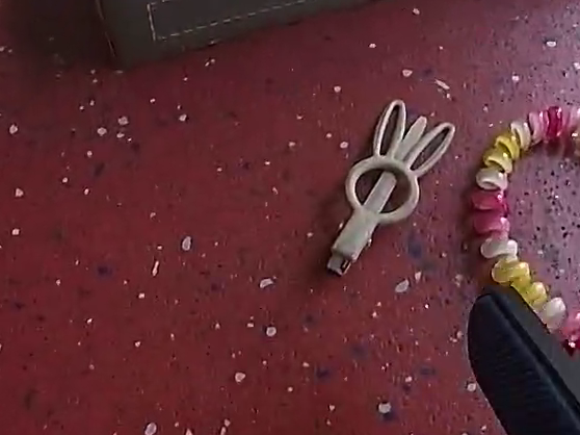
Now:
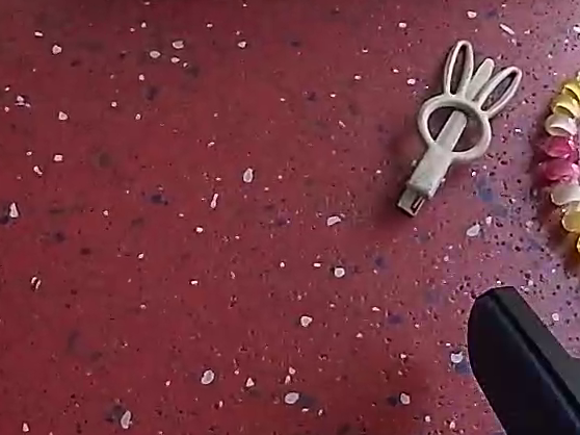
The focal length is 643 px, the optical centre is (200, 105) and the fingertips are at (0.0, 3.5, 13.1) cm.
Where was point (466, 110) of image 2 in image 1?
[395, 171]
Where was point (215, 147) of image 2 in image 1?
[156, 217]
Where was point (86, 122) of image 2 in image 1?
[40, 198]
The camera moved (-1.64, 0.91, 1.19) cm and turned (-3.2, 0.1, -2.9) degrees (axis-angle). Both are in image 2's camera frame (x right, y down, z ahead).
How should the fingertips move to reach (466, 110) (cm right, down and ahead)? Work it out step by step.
Same point in image 1: (395, 171)
Lens distortion: too large to triangulate
Estimated depth ~ 14.9 cm
Right of the camera ~ 6.6 cm
Down from the camera ~ 0.1 cm
From the fingertips = (right, down, depth) - fingertips = (6.6, 0.1, 14.9) - (0.0, 3.5, 13.1) = (6.6, -3.4, 1.8) cm
Is that point where the fingertips would close? no
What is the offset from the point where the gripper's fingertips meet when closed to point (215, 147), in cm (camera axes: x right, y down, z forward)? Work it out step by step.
Same point in image 1: (156, 217)
Lens distortion: small
Corrected for the turn = (156, 217) rotated by (3.2, -0.1, 2.9) degrees = (151, 178)
Shift in x = 151 - 215 = -64 px
Pixels from centre = 151 - 200 = -49 px
Depth = (focal length * move right - pixels from centre * move ahead) / shift = (643 * (-1.64) - (-49) * 1.19) / (-64) = (-1054.52 - (-58.31)) / (-64) = -996.21 / (-64) = 15.6 cm
Right of the camera = (x - centre x) * depth / focal length = (215 - 200) * 15.6 / 643 = 0.4 cm
Down from the camera = (y - centre y) * depth / focal length = (147 - 105) * 15.6 / 643 = 1.0 cm
From the fingertips = (right, down, depth) - fingertips = (0.4, 1.0, 15.6) - (0.0, 3.5, 13.1) = (0.4, -2.5, 2.5) cm
Is that point where the fingertips would close? no
